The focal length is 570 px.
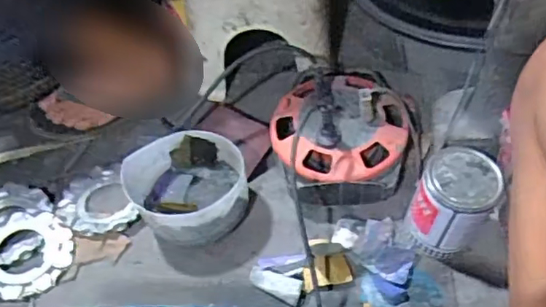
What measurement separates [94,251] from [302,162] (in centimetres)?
32.3

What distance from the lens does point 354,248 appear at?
30.83 inches

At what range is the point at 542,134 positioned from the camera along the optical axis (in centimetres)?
49.7

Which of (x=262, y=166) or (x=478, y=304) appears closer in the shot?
(x=478, y=304)

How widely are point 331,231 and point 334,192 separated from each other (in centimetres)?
5.8

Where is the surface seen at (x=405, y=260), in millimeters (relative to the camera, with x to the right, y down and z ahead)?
(189, 152, 771)

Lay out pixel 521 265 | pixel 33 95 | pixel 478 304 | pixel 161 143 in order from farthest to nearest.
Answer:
1. pixel 33 95
2. pixel 161 143
3. pixel 478 304
4. pixel 521 265

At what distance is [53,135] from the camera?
94.8cm

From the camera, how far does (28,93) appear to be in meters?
0.976

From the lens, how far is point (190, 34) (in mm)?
898

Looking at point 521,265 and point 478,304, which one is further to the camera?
point 478,304

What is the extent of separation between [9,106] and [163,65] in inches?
10.61

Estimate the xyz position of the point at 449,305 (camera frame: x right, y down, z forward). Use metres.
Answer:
(0.245, 0.211, 0.741)

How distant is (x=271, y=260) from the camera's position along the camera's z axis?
30.69 inches

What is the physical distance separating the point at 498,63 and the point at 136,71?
1.780 feet

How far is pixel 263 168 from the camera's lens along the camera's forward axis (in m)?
0.885

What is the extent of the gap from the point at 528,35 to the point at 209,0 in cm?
43.9

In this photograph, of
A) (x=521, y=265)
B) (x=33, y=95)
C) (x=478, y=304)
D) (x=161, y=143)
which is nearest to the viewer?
(x=521, y=265)

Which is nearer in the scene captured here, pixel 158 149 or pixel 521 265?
pixel 521 265

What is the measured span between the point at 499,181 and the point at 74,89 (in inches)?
26.35

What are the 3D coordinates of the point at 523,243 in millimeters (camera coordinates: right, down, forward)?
(252, 91, 539)

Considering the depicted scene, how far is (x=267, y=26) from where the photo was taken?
885 mm

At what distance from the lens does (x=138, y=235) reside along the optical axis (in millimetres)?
846
